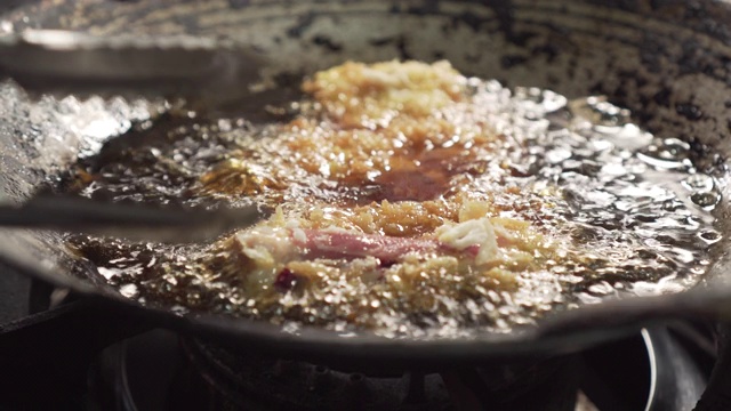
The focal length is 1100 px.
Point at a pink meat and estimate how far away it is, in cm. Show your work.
Position in the image: (364, 246)
Endpoints: (294, 241), (476, 248)
Size in pixels = sqrt((476 - 294)^2 + (248 - 241)^2) = 182 px
True size ≈ 6.5 cm
Depth = focal length * true size / size in pixels = 1100 * 6.5 / 182 = 39.3 cm
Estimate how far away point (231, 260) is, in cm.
39.4
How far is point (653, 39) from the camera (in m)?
0.531
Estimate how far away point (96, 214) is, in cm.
32.5
